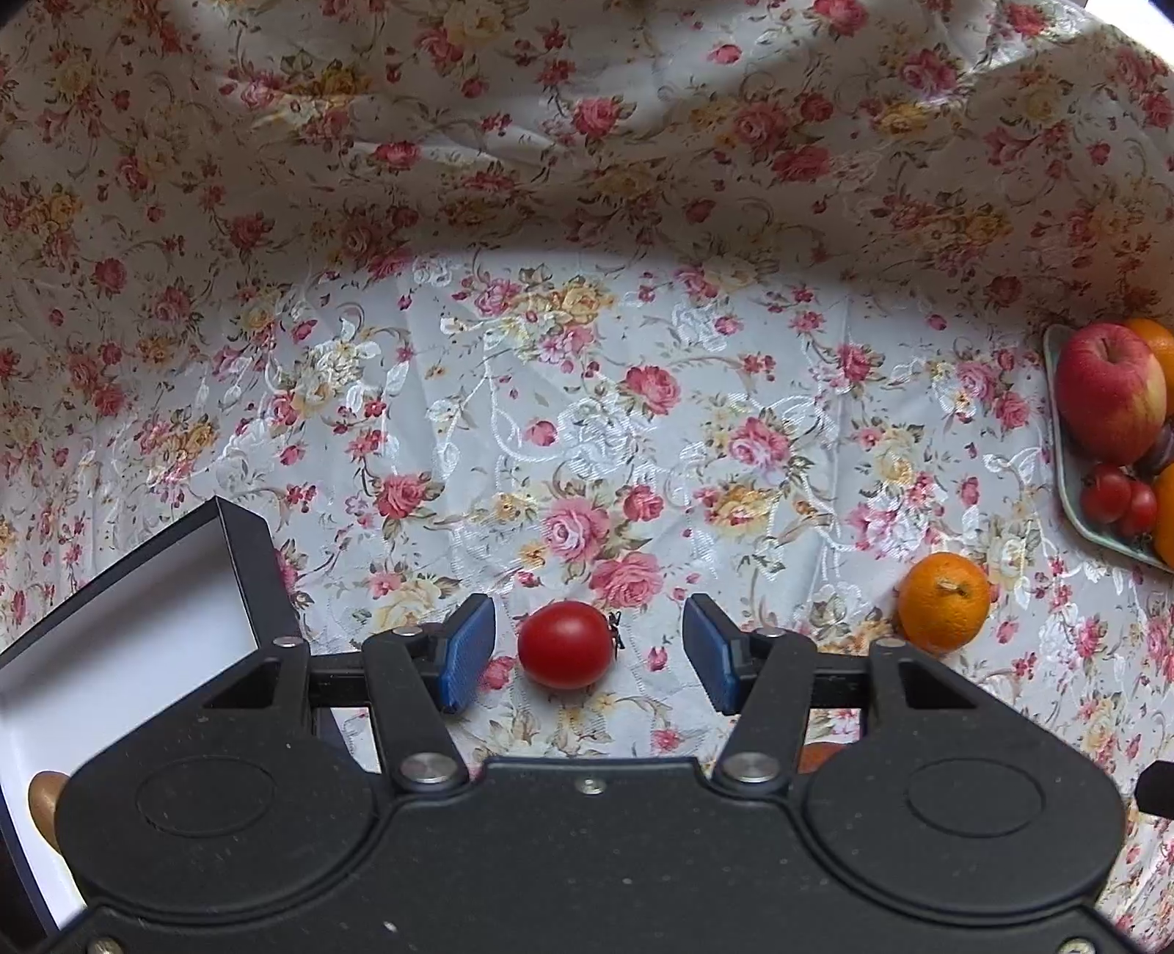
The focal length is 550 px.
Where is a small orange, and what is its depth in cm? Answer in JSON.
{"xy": [945, 602], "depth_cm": 18.0}
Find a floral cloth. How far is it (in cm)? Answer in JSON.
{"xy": [588, 368], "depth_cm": 25.5}
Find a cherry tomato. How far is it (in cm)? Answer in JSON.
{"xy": [566, 644], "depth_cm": 18.9}
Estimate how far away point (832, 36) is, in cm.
16.6
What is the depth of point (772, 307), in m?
0.27
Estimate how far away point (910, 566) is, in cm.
21.5
